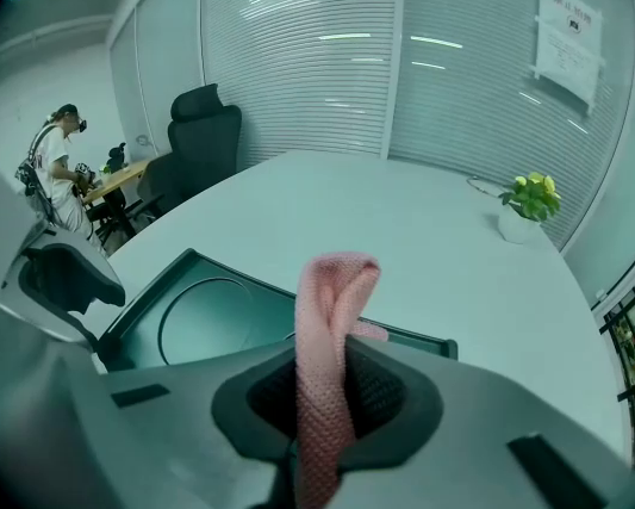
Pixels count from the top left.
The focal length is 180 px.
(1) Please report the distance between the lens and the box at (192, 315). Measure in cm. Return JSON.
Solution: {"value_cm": 12.7}
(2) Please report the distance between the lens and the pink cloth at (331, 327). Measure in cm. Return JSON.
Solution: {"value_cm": 9.3}
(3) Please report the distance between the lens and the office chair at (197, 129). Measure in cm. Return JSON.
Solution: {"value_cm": 75.8}
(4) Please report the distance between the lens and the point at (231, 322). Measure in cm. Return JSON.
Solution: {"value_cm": 12.3}
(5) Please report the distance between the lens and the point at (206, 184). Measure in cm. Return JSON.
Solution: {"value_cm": 92.0}
